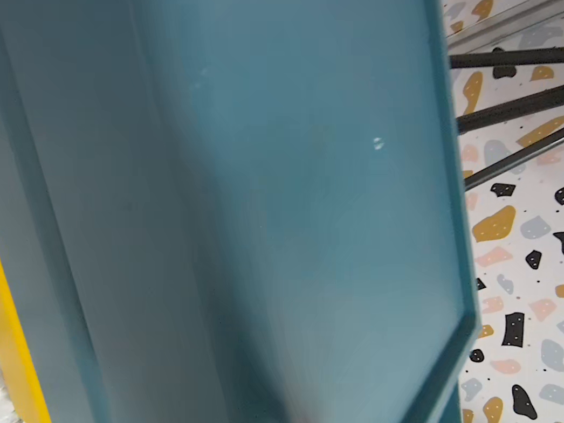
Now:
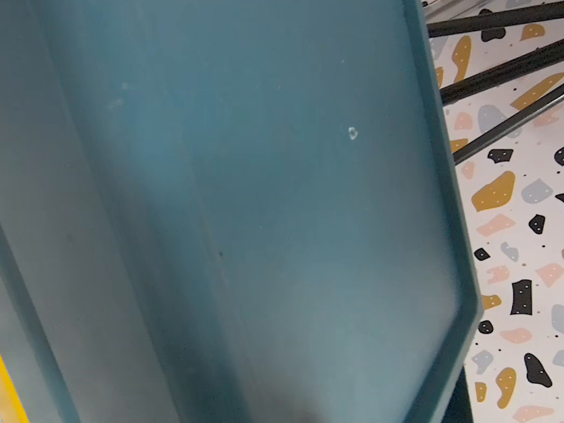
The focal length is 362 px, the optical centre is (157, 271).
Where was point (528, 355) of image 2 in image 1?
[515, 387]
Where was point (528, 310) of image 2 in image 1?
[519, 342]
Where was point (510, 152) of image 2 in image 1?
[512, 187]
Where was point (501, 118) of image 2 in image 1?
[506, 153]
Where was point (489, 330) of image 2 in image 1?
[480, 358]
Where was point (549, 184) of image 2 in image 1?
[548, 221]
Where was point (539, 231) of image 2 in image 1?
[535, 266]
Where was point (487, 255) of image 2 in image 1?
[483, 286]
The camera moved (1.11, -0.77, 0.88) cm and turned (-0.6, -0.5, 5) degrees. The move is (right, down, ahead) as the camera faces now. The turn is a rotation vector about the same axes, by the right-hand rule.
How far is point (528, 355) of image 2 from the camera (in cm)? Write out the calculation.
In image 1: (515, 387)
Lens distortion: small, but non-square pixels can throw off triangulation
Estimated depth ≈ 57.9 cm
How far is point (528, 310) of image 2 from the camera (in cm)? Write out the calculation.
In image 1: (519, 342)
Lens distortion: small
Without the rotation = (519, 342) rotated by (0.6, 0.5, -5) degrees = (530, 307)
Shift in y = 307 − 310 = -3 px, too small to triangulate
Estimated depth ≈ 57.4 cm
